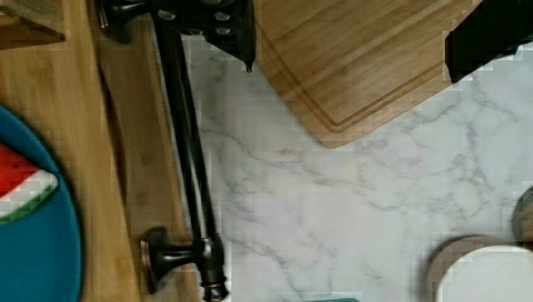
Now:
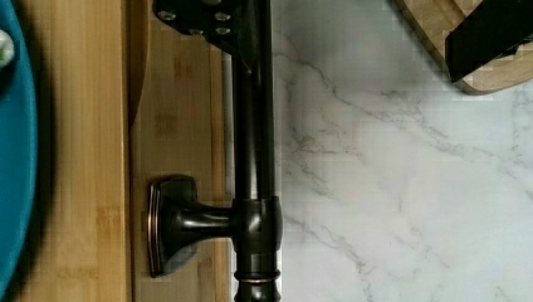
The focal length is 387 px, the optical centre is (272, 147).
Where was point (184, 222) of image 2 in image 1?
[164, 257]
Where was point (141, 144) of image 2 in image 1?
[133, 217]
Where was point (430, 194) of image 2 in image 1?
[316, 211]
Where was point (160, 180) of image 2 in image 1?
[145, 236]
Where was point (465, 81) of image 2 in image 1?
[324, 141]
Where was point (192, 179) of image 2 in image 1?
[164, 229]
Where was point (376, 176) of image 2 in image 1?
[283, 204]
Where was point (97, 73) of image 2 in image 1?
[104, 184]
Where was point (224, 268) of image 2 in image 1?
[193, 281]
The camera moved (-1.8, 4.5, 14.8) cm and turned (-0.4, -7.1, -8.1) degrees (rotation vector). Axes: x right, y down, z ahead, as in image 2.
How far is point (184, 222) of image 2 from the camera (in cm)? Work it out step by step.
In image 1: (164, 257)
Lens distortion: small
With the camera's turn undone = (164, 257) rotated by (0.4, 7.1, 8.1) degrees = (201, 239)
Parallax in x = 201 - 184 = 17 px
Pixels from centre = 201 - 272 = -71 px
Depth = (focal length · move right - pixels from centre · move ahead) / parallax = (387 · (-1.8) - (-71) · 14.8) / 17 = (-696.6 - (-1050.8)) / 17 = 354.2 / 17 = 20.8 cm
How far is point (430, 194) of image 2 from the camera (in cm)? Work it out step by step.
In image 1: (316, 211)
Lens distortion: small
With the camera's turn undone = (316, 211) rotated by (0.4, 7.1, 8.1) degrees = (356, 219)
Parallax in x = 356 - 430 = -74 px
Pixels from centre = 356 - 272 = 84 px
Depth = (focal length · move right - pixels from centre · move ahead) / parallax = (387 · (-1.8) - 84 · 14.8) / (-74) = (-696.6 - 1243.2) / (-74) = -1939.8 / (-74) = 26.2 cm
